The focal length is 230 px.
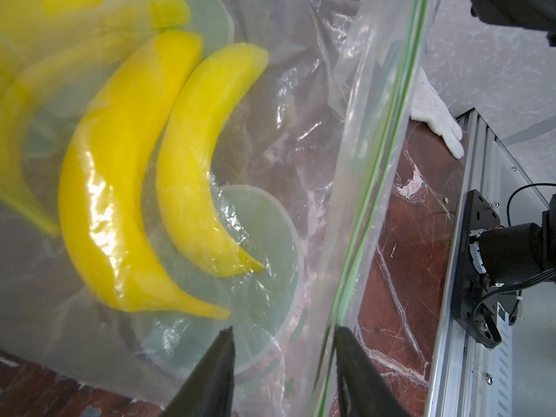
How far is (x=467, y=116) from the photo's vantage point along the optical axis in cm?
46.7

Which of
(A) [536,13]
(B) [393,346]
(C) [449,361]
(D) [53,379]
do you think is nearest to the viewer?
(A) [536,13]

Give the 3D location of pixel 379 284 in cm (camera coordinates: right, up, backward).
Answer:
(10.0, -7.0, -22.8)

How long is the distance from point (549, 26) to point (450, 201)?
270mm

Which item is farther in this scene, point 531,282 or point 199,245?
point 531,282

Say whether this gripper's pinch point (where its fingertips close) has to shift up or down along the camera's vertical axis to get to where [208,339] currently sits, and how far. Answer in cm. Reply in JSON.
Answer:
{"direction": "down", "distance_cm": 2.3}

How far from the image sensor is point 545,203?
0.483m

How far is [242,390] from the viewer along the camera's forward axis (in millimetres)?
148

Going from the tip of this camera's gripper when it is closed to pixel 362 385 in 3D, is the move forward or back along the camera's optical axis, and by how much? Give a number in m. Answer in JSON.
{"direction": "back", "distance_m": 0.030}

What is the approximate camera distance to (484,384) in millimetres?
252

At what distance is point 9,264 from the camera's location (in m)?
0.122

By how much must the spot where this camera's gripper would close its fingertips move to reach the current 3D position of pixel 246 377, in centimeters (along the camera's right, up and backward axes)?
(-2.3, -5.0, -5.4)

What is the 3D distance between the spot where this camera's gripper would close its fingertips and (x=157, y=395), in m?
0.090

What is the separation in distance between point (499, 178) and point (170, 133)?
55.1cm

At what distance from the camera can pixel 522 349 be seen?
0.302 metres

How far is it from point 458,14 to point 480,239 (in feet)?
1.204

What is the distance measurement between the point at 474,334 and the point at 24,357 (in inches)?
14.84

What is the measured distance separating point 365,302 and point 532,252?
0.664 ft

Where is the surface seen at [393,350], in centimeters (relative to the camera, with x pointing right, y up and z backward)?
(10.7, -12.3, -21.3)

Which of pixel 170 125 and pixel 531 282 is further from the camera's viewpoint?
pixel 531 282

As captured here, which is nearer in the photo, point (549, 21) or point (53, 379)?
point (549, 21)

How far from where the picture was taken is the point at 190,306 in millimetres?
128

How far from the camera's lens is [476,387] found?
24.6cm

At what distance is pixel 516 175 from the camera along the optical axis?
1.501 ft

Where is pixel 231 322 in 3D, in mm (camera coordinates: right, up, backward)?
(-29, -68, -150)

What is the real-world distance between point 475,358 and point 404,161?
230mm

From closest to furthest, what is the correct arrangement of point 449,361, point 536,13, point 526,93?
point 536,13 < point 449,361 < point 526,93
